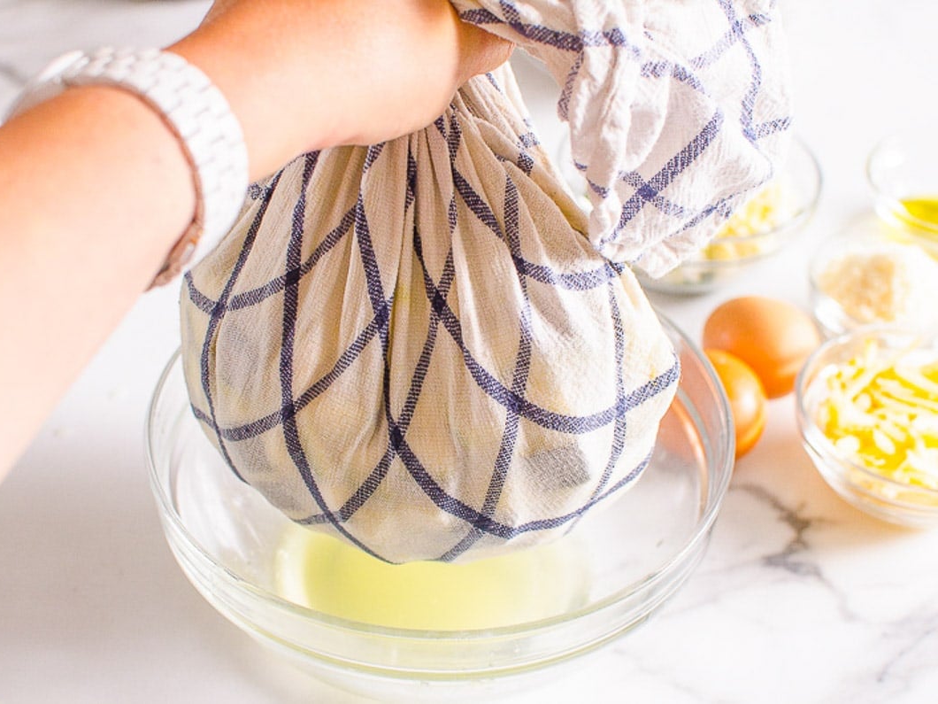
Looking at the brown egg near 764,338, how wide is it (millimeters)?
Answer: 36 mm
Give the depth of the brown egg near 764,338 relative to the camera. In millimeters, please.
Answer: 824 mm.
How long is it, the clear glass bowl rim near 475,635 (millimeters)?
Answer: It's about 204 mm long.
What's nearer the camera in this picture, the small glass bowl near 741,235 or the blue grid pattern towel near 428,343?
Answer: The blue grid pattern towel is the nearer one.
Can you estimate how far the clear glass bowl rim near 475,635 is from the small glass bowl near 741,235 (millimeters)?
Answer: Approximately 321 mm.
